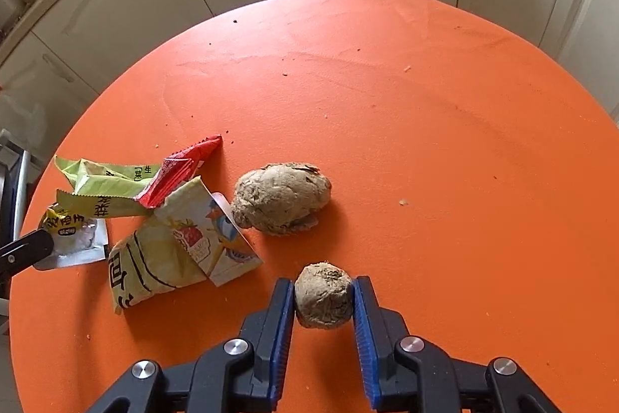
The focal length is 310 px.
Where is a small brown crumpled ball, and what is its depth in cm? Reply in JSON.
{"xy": [325, 299], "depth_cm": 10.6}
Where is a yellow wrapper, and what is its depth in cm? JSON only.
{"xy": [157, 274], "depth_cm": 13.6}
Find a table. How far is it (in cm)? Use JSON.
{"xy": [452, 153], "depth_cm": 14.5}
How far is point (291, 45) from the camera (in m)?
0.195
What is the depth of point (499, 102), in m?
0.149
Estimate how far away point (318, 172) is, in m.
0.143
